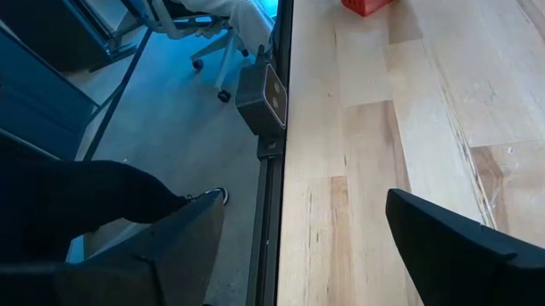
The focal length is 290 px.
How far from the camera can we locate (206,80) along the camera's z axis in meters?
1.800

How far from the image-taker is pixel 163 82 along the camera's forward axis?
1960 millimetres

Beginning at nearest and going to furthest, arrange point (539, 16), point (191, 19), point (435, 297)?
point (435, 297) → point (539, 16) → point (191, 19)

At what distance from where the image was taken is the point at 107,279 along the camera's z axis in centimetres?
4.6

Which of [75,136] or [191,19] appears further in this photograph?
[75,136]

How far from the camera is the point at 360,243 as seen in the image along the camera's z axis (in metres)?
0.191

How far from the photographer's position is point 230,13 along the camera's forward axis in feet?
3.827

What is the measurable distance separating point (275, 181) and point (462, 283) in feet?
0.584

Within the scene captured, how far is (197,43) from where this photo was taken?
207.5cm

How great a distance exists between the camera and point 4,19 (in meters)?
2.043

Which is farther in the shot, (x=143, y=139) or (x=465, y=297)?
(x=143, y=139)

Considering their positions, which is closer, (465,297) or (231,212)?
(465,297)

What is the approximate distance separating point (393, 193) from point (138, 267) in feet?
0.269

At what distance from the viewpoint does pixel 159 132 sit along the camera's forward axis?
1.689m

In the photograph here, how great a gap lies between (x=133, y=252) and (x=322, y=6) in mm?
367

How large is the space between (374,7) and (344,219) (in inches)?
9.54

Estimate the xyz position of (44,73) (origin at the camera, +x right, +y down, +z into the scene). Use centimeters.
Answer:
(-136.6, -47.6, 176.6)

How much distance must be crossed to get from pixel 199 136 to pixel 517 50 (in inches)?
57.02

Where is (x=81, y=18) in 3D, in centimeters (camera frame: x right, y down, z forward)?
(-145.4, -103.0, 223.5)

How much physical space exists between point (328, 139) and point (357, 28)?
5.84 inches

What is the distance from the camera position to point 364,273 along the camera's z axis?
0.593 feet

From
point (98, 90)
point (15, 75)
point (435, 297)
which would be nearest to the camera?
point (435, 297)

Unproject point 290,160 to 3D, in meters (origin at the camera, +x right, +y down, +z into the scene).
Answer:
(0.016, 0.006, 0.247)
